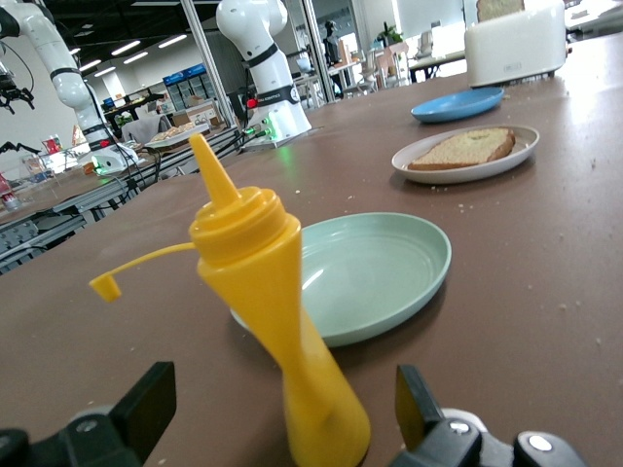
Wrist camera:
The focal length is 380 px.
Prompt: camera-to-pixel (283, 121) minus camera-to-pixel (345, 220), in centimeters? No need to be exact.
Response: Depth difference is 68 cm.

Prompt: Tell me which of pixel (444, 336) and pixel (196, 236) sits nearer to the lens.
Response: I'd say pixel (196, 236).

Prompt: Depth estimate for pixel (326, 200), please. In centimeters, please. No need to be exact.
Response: Pixel (326, 200) sits about 57 cm away.

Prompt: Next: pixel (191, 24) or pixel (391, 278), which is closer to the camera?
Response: Going with pixel (391, 278).

